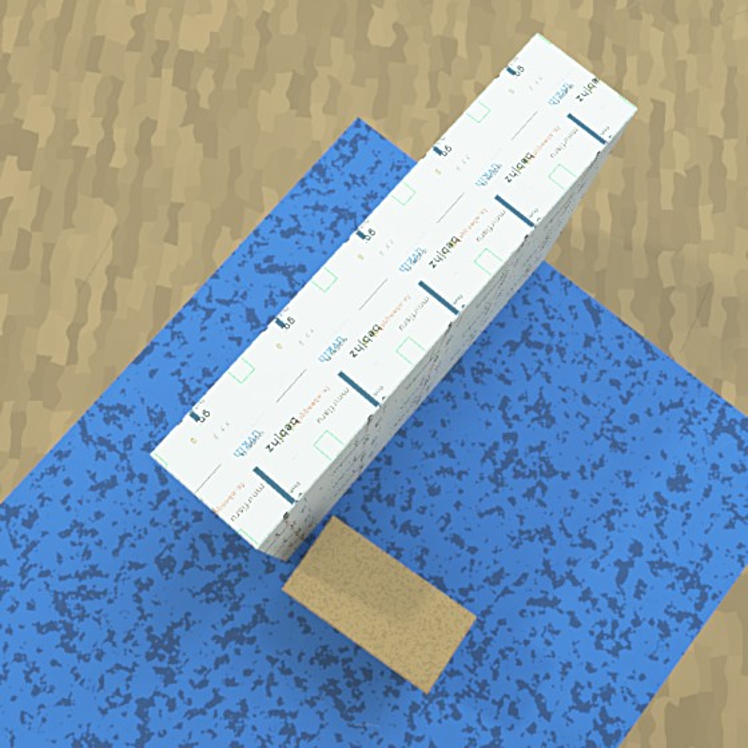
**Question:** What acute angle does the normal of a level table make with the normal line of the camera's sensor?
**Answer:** 13°

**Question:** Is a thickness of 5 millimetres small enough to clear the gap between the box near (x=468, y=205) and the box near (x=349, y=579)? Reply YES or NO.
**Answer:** YES

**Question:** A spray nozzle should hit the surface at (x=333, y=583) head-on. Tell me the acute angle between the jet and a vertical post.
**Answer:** 0°

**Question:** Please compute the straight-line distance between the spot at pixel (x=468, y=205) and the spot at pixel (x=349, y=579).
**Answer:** 192 millimetres

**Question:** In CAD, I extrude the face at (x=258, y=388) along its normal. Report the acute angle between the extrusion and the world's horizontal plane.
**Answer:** 90°

